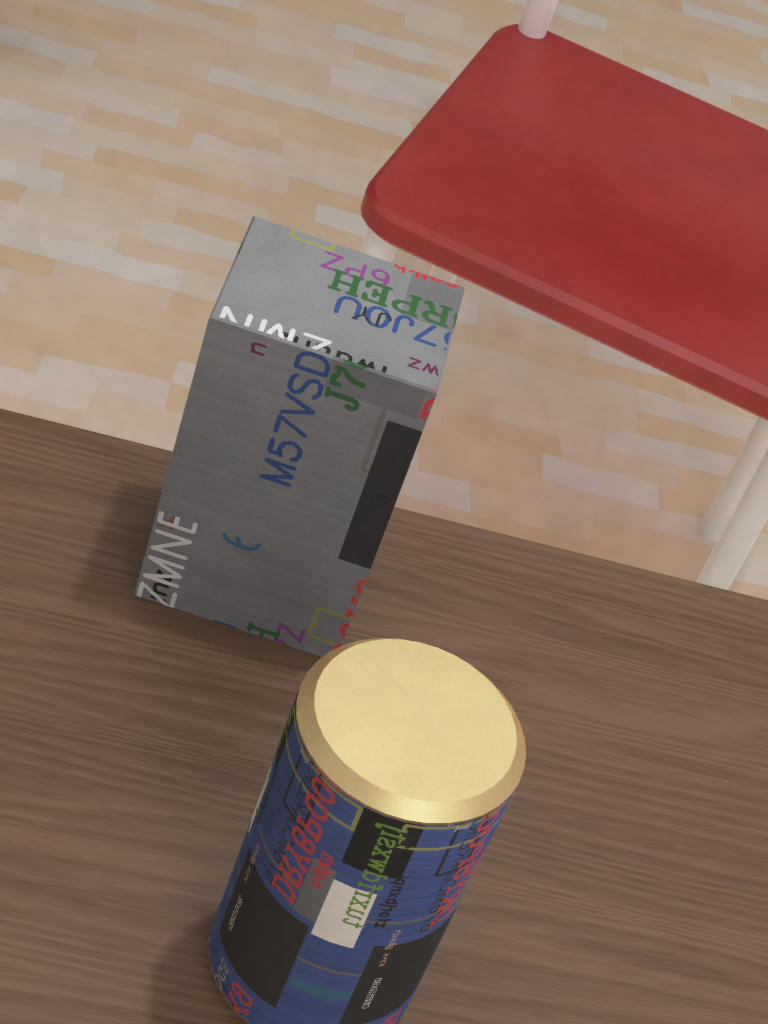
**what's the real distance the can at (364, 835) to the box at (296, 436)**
0.17 m

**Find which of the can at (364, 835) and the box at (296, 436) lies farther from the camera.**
The box

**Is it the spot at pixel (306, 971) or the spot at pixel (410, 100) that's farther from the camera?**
The spot at pixel (410, 100)

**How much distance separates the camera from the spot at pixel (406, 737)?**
0.54 m

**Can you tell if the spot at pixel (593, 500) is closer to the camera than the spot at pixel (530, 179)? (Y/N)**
N

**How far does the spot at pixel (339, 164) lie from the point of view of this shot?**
2.54 m

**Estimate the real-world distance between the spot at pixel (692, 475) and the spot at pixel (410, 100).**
0.74 m

